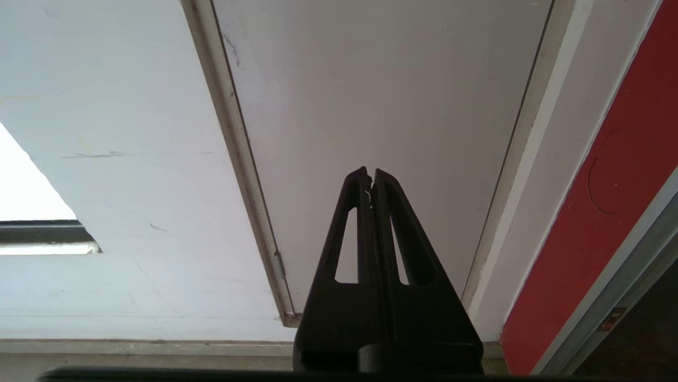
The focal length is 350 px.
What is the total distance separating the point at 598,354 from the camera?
72.5 centimetres

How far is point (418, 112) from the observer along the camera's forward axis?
612mm

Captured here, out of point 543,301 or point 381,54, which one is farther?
point 543,301

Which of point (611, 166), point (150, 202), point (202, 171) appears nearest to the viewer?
point (611, 166)

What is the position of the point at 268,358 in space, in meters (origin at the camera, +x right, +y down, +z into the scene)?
(-0.244, 0.568, 1.161)

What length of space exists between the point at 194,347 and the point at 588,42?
131.9 centimetres

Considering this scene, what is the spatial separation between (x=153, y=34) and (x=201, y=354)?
1055 millimetres

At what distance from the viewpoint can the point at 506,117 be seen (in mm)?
612

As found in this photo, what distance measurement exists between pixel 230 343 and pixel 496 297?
85.3cm

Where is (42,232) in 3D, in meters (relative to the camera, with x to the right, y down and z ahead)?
(-0.795, 0.108, 0.902)

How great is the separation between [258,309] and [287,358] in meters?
0.269

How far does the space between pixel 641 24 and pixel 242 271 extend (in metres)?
0.907

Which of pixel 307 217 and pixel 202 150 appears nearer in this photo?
pixel 202 150

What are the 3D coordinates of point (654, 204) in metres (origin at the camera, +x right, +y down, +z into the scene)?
(0.438, 0.017, 0.468)

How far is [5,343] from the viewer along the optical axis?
1210 millimetres

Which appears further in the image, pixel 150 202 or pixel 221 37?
pixel 150 202

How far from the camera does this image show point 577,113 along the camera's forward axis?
0.564 m

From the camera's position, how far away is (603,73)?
522 mm

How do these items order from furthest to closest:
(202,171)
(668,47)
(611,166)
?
(202,171)
(611,166)
(668,47)

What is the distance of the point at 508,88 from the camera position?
57.9 cm

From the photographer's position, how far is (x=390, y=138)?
0.649 meters

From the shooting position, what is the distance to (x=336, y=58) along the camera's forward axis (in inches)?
21.89

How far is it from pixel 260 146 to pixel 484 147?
0.433 m
